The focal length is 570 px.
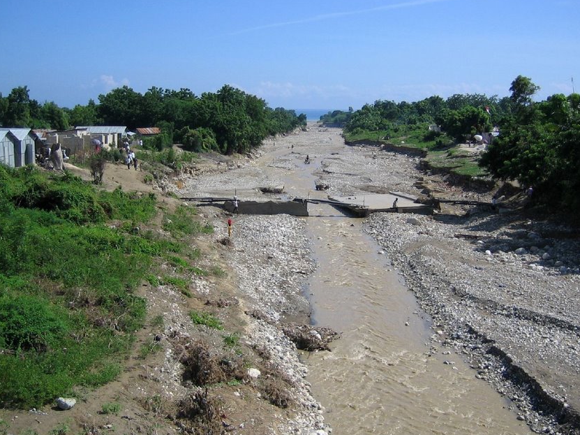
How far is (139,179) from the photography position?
43.2 metres

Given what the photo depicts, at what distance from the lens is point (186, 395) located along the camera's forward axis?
41.8 feet

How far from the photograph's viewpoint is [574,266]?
2496 centimetres

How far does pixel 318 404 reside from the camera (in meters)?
14.5

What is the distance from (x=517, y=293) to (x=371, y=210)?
18986 millimetres

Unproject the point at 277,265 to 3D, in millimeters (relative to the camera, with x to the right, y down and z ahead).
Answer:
(-590, 2260, 26749)

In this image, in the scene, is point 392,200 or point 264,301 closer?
point 264,301

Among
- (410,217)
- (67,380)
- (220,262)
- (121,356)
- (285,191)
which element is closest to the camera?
(67,380)

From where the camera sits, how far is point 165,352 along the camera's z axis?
14.2 metres

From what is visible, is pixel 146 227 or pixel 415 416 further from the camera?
pixel 146 227

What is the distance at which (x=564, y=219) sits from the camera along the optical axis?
1245 inches

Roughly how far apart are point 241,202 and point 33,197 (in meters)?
16.9

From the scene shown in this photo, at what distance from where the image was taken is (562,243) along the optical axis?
28325mm

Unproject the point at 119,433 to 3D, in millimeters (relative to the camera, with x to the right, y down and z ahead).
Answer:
(-3175, 4018, 10529)

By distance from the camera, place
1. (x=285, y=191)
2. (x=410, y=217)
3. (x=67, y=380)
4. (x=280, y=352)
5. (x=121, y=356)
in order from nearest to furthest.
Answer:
(x=67, y=380) < (x=121, y=356) < (x=280, y=352) < (x=410, y=217) < (x=285, y=191)

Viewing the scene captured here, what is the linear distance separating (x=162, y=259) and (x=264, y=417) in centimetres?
1033

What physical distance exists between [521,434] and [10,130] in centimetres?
3302

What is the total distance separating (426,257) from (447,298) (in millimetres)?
5749

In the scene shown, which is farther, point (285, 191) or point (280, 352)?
point (285, 191)

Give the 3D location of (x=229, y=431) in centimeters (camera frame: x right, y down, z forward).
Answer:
(-125, 438, 1164)

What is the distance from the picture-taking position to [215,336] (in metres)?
16.2

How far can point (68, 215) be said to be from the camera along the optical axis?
2361 centimetres

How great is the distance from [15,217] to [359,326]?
13.2 meters
